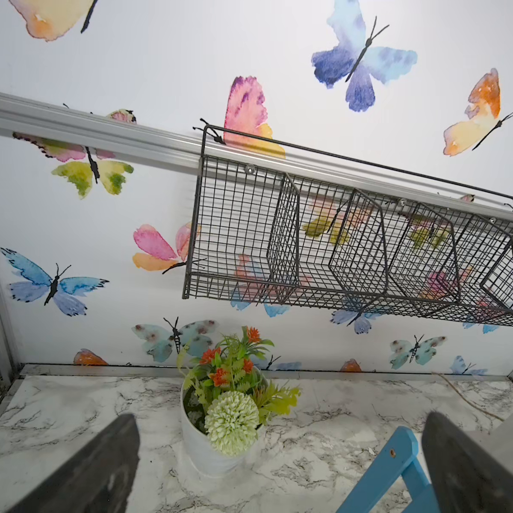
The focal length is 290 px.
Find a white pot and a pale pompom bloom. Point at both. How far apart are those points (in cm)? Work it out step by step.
White pot: at (213, 464), depth ≈ 39.5 cm
Pale pompom bloom: at (233, 417), depth ≈ 33.4 cm
Gap in the image plane ≈ 9.8 cm
Depth gap = 39.5 - 33.4 = 6.1 cm
Straight-line distance = √(gap in the image plane² + depth gap²) = √(9.8² + 6.1²) = 11.5 cm
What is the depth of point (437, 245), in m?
0.537
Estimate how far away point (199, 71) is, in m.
0.346
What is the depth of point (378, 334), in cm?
64.7
